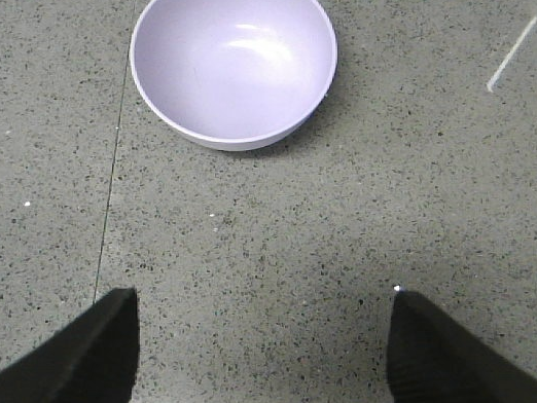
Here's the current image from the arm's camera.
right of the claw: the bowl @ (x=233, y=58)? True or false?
false

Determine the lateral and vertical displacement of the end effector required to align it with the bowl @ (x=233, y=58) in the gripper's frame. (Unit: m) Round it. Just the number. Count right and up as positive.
(-0.02, 0.03)

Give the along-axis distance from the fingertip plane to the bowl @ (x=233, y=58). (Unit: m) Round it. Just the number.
0.29

